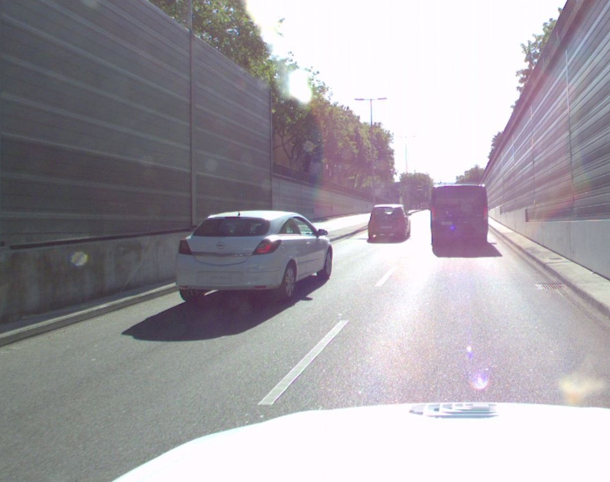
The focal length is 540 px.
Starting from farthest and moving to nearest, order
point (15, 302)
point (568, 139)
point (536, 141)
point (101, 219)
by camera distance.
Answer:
point (536, 141) → point (568, 139) → point (101, 219) → point (15, 302)

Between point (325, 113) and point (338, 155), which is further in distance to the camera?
point (338, 155)

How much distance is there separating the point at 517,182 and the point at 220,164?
44.5 ft

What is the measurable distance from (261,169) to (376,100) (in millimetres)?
22915

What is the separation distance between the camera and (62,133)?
29.1 ft

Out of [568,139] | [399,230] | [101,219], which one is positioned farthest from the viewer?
[399,230]

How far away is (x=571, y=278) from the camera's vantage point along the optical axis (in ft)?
29.2

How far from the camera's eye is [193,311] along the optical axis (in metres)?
8.56

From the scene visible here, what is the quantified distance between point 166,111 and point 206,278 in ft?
15.6

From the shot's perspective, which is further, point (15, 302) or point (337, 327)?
point (15, 302)

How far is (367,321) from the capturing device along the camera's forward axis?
720 cm

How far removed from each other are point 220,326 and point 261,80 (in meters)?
10.8

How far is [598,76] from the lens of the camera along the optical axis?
334 inches

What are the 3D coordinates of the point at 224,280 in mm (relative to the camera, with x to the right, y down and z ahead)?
(-991, 514, 7960)

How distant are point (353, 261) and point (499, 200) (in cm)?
2048

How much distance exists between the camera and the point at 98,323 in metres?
7.98

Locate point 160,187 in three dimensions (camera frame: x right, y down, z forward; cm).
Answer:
(-258, -106, 1134)

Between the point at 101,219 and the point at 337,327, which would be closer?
the point at 337,327

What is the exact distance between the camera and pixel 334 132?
6854 cm

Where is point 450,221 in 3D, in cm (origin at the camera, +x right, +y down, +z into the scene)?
(493, -61, 1750)

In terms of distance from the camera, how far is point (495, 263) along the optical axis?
502 inches

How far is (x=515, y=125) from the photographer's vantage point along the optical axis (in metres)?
20.9

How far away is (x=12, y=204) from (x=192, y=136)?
4.91 meters
